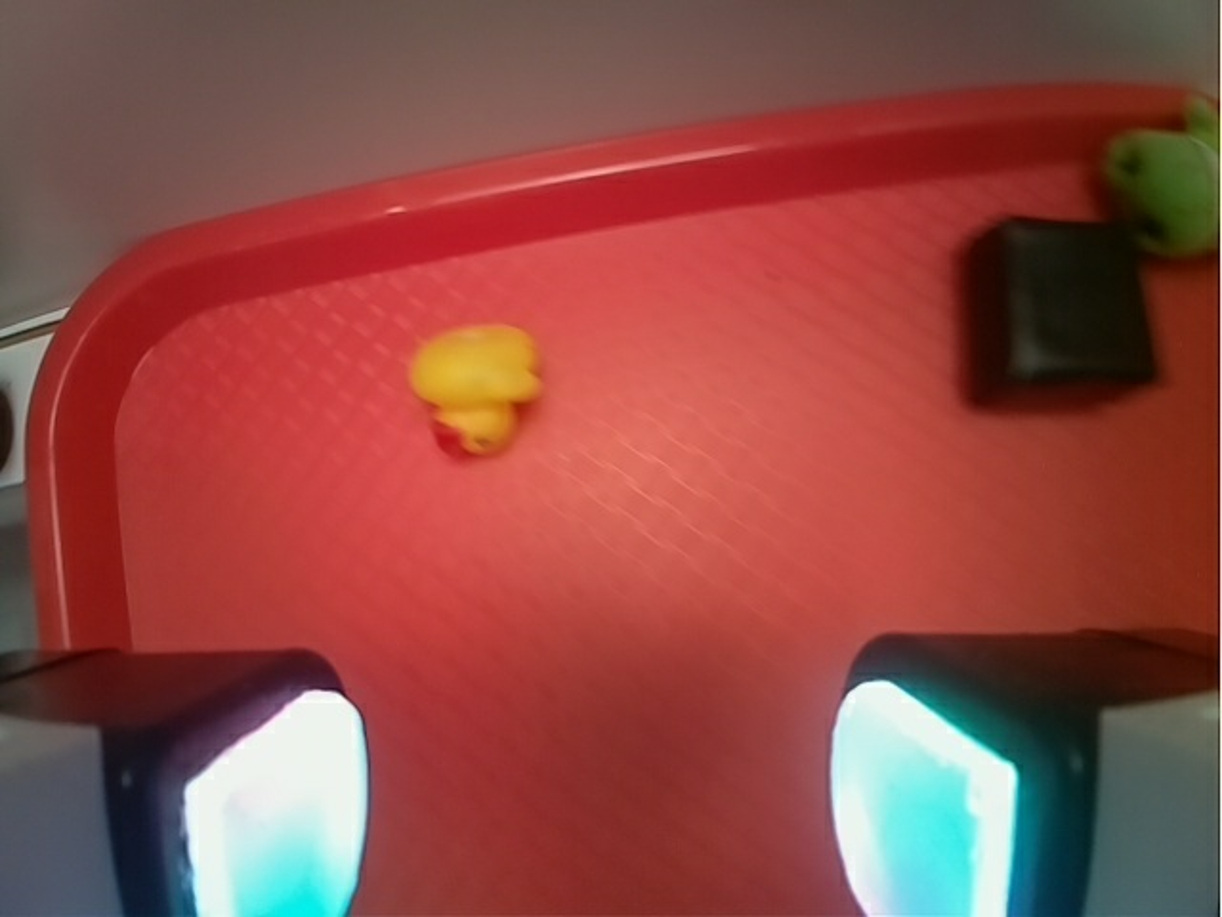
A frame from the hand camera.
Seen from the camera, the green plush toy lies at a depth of 15.5cm.
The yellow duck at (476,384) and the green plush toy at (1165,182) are 19.8cm apart.
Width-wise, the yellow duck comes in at 3.1cm.
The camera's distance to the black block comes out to 14.9cm.
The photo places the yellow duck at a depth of 15.2cm.
